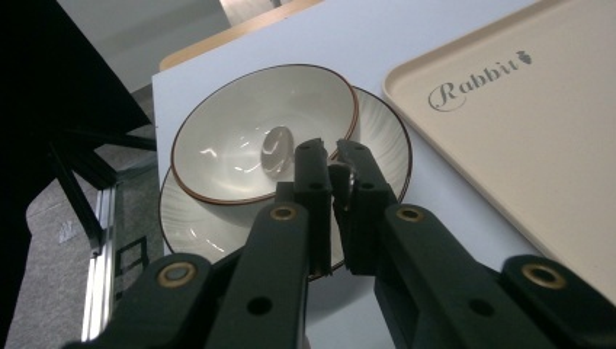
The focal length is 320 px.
Taking pixel (230,201) as the reference, pixel (538,111) is farther away by 7.9 cm.
Looking at pixel (278,73) and pixel (3,133), the one further back is pixel (3,133).
In this image, the depth of pixel (469,23) is roughly 32.8 cm.
The camera sees pixel (47,220) at a depth of 134.0 cm.
distance from pixel (278,73) to pixel (87,101) is roughly 124.2 cm
The depth at pixel (87,101) is 115.6 cm.
The distance separating pixel (47,220) and pixel (538,111) is roughly 171.7 cm.
A straight line from pixel (469,23) to pixel (3,133) would be 133.1 cm long.
